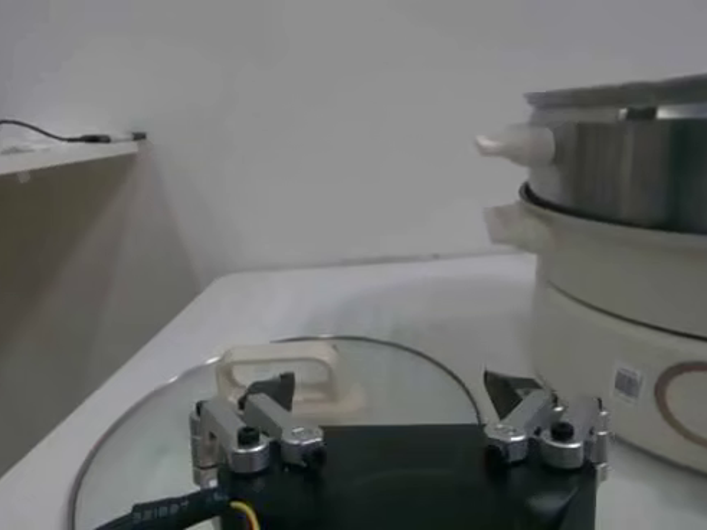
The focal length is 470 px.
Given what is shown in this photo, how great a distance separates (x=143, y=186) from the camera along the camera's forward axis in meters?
0.72

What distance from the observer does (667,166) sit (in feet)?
0.75

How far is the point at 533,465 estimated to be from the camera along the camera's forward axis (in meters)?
0.15

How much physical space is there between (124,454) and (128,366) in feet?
0.50

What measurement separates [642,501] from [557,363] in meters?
0.10

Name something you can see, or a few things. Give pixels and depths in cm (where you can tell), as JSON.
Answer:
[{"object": "cream handle", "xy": [277, 365]}, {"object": "steamer", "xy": [678, 159], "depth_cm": 22.4}]

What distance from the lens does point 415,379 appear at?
0.40m

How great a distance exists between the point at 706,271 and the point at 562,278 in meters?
0.09

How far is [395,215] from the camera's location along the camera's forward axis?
689 mm

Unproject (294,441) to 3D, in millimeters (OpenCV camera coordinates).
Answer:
(-19, 57, 153)

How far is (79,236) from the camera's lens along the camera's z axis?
75.4cm

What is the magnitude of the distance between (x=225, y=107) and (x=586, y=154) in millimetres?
529

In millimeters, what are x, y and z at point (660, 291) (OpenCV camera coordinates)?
(166, 14, 250)

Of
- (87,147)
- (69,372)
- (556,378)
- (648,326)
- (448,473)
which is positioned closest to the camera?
(448,473)

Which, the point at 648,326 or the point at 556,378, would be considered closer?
the point at 648,326

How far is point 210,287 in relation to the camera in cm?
68.7

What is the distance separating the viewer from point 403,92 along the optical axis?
0.63 m

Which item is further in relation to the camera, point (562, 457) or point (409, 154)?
point (409, 154)
